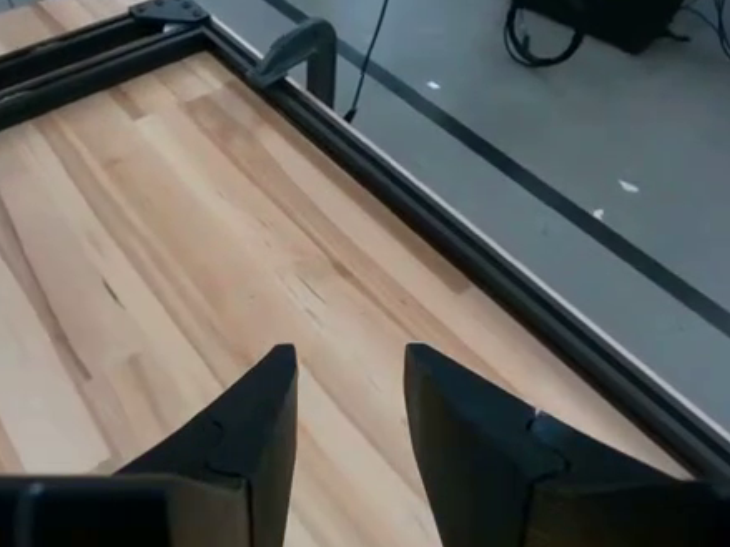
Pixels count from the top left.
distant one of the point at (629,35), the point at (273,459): point at (629,35)
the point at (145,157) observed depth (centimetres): 42.6
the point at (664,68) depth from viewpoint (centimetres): 207.4
